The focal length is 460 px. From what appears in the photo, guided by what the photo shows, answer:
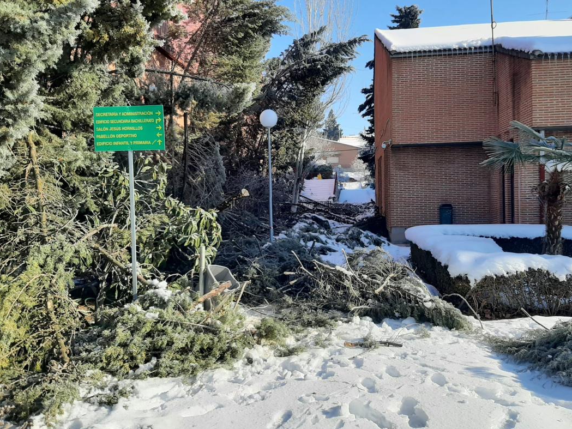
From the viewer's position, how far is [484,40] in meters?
14.0

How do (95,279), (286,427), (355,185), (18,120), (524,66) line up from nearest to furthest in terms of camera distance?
(286,427) < (18,120) < (95,279) < (524,66) < (355,185)

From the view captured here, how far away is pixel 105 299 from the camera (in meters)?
6.33

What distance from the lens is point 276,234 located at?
40.0 ft

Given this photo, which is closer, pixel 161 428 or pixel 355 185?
pixel 161 428

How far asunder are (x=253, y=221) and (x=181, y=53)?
6958 millimetres

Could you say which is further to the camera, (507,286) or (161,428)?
(507,286)

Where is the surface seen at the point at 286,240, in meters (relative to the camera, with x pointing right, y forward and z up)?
(0.00, 8.76, -0.49)

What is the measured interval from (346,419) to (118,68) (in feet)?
21.8

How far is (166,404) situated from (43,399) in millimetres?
1003

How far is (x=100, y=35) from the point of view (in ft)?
22.7

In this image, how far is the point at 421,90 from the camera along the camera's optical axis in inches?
559

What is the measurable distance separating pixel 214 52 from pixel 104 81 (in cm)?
868

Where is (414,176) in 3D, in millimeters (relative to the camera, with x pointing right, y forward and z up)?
(4043, 14598, 1205)

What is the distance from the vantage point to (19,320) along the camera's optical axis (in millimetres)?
4594

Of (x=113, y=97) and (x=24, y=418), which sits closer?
(x=24, y=418)

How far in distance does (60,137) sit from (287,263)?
13.6 feet

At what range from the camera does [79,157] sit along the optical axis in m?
6.51

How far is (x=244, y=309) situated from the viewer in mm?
6389

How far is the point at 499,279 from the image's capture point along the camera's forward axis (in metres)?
6.31

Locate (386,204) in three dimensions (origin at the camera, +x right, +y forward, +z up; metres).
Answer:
(3.48, 15.96, 0.36)

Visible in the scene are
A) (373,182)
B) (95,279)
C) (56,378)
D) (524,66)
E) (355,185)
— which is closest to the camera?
(56,378)

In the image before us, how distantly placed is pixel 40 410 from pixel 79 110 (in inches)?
179
